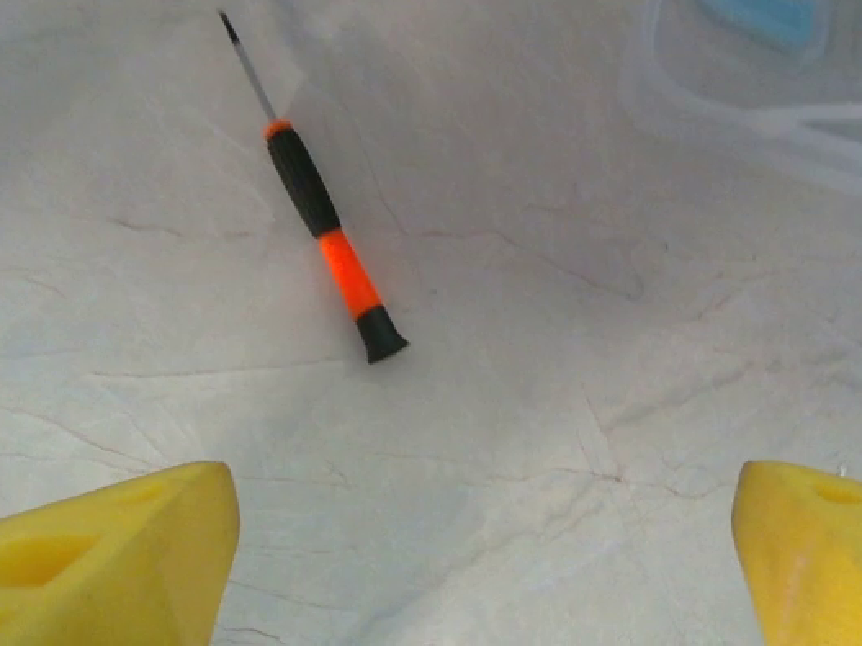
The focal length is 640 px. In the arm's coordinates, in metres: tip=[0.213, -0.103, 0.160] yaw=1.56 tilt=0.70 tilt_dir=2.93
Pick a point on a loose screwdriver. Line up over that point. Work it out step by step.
Loose screwdriver: pixel (324, 229)
Spot straight below the gripper: (418, 442)
Gap right in the picture ≈ -0.035 m
Gap up in the picture ≈ 0.074 m
Picture right, in the arm's axes = (cos(yaw), sin(yaw)) = (cos(1.56), sin(1.56)) = (0.011, 1.000)
Picture up, in the arm's axes = (-sin(yaw), cos(yaw)) = (-1.000, 0.011)
Move = gap right × picture right + gap up × picture up = -0.035 × (0.011, 1.000) + 0.074 × (-1.000, 0.011) = (-0.074, -0.034) m
Goal = tip + move = (0.213, -0.103) + (-0.074, -0.034) = (0.139, -0.137) m
Length of the move = √((-0.074)² + (-0.034)²) = 0.081 m
Lined up before the move (within 0.02 m)? 0.081 ≥ 0.02, so no
